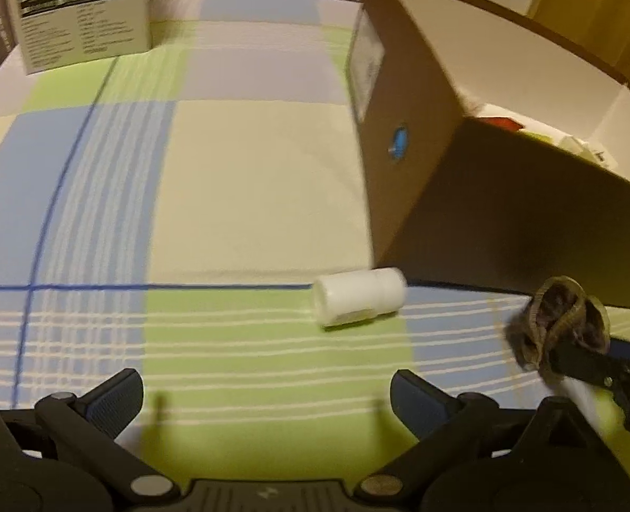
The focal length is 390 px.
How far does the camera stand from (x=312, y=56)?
0.36 metres

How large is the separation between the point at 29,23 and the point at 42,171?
16.6 centimetres

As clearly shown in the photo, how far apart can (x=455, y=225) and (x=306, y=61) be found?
0.25m

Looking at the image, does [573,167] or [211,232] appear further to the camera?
[211,232]

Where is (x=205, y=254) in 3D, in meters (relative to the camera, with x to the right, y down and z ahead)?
(-0.062, -0.001, 0.217)

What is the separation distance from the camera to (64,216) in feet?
0.69

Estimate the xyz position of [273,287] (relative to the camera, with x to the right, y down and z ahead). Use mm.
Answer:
(-23, 17, 215)

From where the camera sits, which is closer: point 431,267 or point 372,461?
point 372,461

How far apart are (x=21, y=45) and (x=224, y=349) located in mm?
340

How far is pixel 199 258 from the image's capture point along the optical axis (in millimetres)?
215

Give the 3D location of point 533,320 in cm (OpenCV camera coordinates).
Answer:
(13.0, 3.5, 20.4)

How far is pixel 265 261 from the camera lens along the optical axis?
0.22m

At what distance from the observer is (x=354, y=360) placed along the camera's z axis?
20.1cm

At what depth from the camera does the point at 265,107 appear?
0.30 meters

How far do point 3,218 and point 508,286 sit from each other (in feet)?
1.11

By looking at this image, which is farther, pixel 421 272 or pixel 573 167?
pixel 421 272

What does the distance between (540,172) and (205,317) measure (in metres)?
0.18

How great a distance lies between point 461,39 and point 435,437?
0.37m

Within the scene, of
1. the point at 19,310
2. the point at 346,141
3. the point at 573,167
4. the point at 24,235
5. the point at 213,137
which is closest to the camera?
the point at 573,167

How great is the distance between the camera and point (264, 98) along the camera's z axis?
0.31 metres

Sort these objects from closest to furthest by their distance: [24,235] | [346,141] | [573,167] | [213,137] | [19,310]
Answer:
[573,167] → [19,310] → [24,235] → [213,137] → [346,141]

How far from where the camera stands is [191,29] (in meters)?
0.36

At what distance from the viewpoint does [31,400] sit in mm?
149
